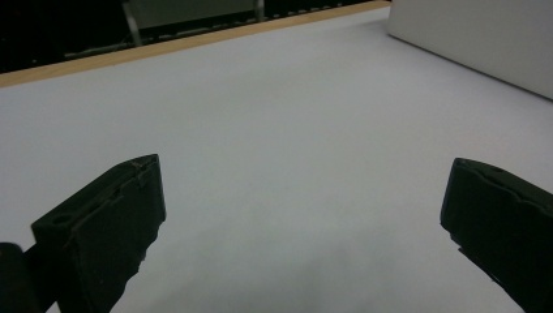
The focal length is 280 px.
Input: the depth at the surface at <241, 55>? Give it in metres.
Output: About 0.381 metres from the camera.
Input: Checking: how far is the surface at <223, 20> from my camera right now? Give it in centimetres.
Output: I'd estimate 181.5 centimetres.
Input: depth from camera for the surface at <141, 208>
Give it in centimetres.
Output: It's 7.6 centimetres away.
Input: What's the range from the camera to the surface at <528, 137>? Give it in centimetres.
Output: Approximately 25.6 centimetres.
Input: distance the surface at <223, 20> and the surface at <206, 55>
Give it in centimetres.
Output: Straight line: 163.4 centimetres.
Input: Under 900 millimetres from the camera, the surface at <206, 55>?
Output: yes
